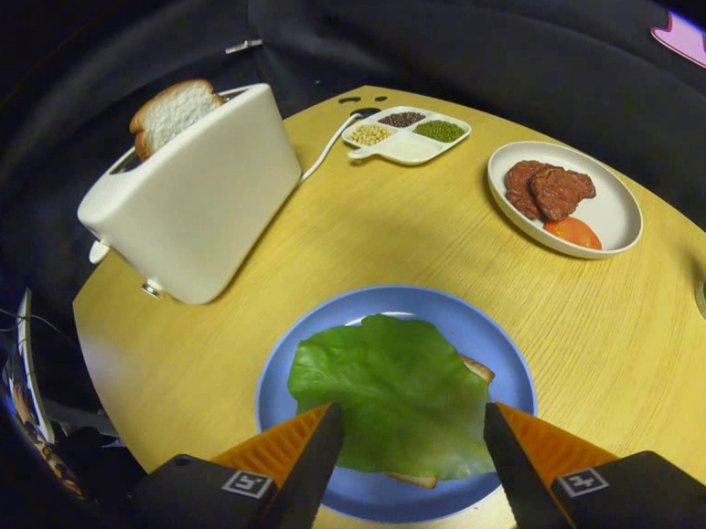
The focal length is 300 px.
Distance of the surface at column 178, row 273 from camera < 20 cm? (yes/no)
no
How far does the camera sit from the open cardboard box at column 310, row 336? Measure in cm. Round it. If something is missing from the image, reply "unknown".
unknown
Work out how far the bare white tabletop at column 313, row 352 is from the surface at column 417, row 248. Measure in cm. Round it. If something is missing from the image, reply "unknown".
unknown
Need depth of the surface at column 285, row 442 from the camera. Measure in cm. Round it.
about 10 cm
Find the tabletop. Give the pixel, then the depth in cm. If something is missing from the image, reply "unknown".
column 631, row 338, 18 cm
